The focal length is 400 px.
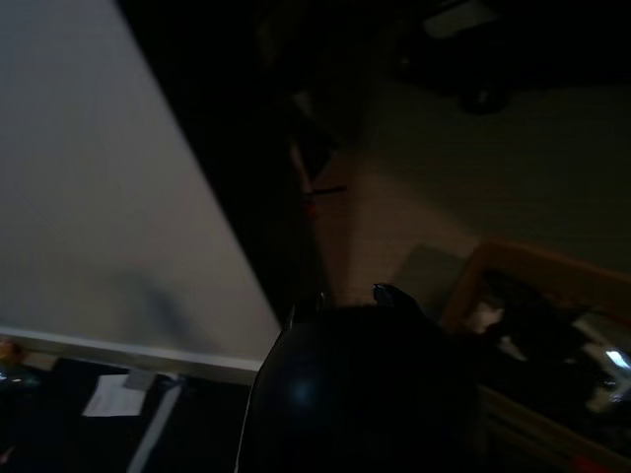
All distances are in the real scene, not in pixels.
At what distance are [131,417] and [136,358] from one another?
0.12 meters

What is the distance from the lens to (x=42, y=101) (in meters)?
0.41

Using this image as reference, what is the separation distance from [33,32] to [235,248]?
29.9 centimetres

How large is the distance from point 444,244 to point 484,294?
20.5 centimetres

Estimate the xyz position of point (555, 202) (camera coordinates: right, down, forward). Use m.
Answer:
(0.627, -0.074, 1.034)

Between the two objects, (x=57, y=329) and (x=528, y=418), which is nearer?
(x=528, y=418)

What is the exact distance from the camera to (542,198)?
3.450 feet

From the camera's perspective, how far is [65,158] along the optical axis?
470 mm

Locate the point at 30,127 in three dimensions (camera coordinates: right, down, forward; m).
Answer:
(-0.317, -0.115, 0.445)

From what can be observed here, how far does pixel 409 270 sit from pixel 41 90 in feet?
2.65

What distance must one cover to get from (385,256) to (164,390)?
2.006 ft

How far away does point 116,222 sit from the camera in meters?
0.55

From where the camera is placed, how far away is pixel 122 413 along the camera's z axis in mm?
883

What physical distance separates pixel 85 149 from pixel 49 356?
0.83 metres

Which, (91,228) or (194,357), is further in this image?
(194,357)

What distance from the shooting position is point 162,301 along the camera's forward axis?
2.276 feet

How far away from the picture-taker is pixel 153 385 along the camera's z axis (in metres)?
0.91

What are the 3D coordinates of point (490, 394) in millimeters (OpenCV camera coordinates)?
(269, 250, 607)

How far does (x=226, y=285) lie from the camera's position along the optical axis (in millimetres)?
598

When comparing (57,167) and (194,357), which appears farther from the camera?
(194,357)

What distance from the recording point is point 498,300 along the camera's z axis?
80.8 centimetres

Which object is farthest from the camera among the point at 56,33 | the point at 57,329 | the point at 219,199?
the point at 57,329

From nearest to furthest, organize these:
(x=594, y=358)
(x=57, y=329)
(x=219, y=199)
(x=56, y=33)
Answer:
(x=56, y=33)
(x=219, y=199)
(x=594, y=358)
(x=57, y=329)
